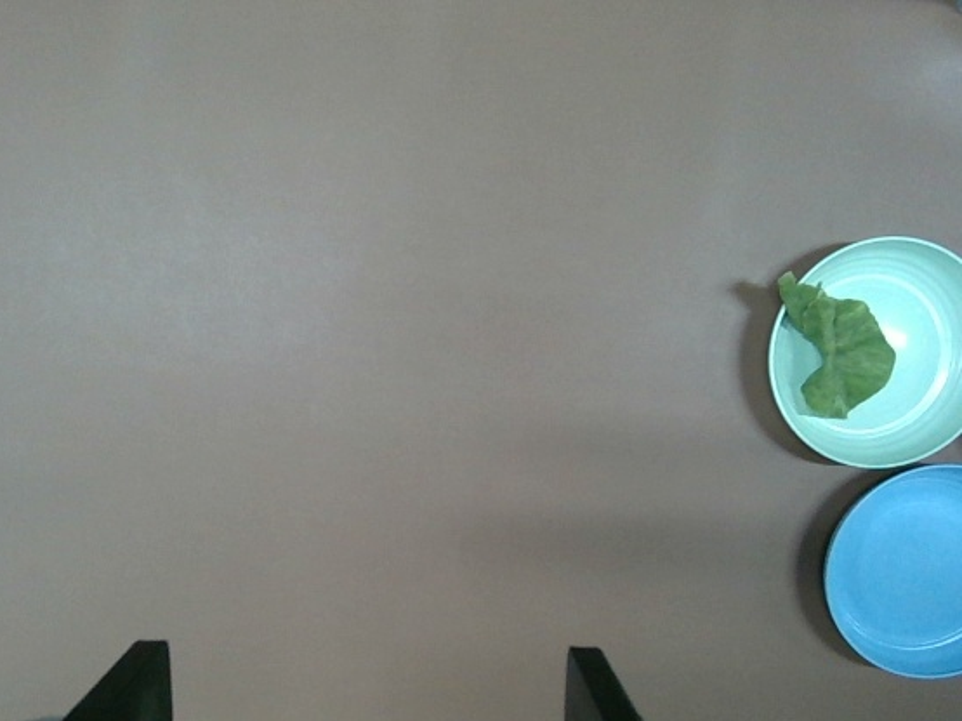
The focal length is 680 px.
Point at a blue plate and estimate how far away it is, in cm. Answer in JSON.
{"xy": [895, 556], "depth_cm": 60.5}
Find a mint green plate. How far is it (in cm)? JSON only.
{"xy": [905, 277], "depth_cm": 57.3}
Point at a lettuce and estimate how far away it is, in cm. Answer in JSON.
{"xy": [841, 325], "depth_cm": 57.3}
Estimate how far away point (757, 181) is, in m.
0.579
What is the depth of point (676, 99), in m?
0.572
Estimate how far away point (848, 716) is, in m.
0.630
